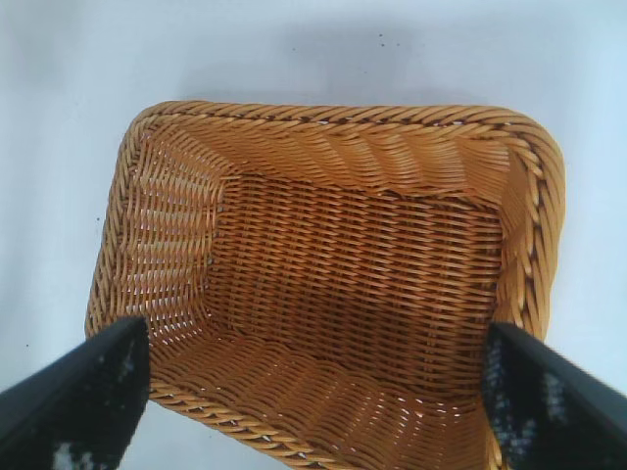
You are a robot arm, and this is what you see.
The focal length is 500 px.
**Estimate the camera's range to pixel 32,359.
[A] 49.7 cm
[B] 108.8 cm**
[A]

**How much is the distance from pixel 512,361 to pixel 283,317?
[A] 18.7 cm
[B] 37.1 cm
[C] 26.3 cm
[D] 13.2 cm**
[C]

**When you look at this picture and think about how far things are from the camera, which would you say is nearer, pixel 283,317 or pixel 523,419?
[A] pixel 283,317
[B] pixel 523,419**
[B]

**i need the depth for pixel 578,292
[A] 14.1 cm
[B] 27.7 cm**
[B]

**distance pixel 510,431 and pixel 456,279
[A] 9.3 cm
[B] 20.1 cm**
[B]

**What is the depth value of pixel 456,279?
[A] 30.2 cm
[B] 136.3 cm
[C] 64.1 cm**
[A]

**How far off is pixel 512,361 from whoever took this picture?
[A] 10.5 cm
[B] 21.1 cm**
[A]

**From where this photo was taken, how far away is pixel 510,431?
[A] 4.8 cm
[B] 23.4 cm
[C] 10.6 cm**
[C]

